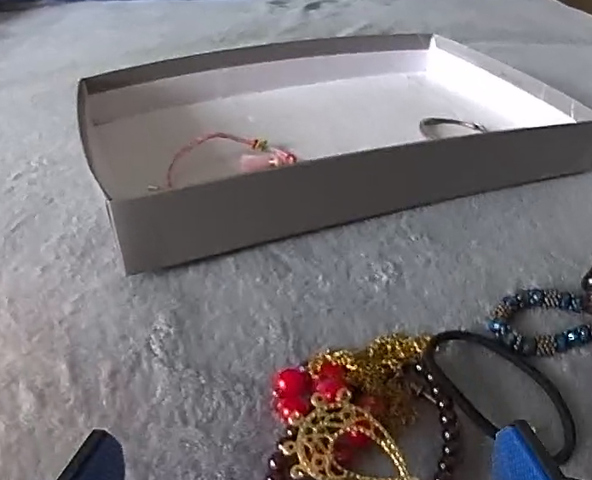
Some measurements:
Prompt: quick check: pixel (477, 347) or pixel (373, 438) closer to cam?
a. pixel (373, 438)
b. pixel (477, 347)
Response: a

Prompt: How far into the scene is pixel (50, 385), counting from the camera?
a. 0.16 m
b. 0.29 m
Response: a

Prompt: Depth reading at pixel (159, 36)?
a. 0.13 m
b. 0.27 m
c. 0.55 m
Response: c

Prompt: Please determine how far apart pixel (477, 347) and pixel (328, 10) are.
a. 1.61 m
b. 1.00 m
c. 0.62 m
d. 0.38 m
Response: c

